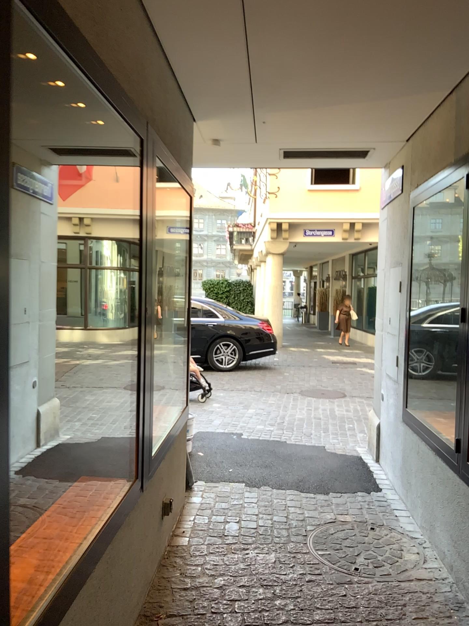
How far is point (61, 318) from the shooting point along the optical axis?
225 cm

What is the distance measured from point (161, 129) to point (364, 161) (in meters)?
2.45

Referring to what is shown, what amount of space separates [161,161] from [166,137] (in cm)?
13

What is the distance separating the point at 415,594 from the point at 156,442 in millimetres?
1542

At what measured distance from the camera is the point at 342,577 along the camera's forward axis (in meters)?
2.73

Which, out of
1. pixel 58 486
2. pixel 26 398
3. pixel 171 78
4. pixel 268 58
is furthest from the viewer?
pixel 171 78

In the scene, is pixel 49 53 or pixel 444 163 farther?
pixel 444 163

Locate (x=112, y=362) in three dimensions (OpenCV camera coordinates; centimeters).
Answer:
(-54, 22, 230)

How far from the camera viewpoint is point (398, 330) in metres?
4.31

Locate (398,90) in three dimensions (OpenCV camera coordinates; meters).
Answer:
(0.90, -1.22, 2.89)

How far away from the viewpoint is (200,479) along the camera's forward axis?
13.3ft

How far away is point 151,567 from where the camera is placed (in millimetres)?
2648

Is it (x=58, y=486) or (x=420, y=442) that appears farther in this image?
(x=420, y=442)

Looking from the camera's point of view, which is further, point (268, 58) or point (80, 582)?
point (268, 58)

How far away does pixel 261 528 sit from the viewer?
3258 millimetres

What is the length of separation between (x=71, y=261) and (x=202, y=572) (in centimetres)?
175

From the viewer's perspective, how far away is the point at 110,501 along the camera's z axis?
199 cm

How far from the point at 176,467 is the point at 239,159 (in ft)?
8.14

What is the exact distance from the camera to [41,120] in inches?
73.8

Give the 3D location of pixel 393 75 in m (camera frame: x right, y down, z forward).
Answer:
(0.81, -1.21, 2.69)

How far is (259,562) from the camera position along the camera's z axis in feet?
9.39

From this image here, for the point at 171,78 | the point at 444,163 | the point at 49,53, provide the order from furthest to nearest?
the point at 444,163, the point at 171,78, the point at 49,53

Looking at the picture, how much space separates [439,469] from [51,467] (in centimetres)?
211
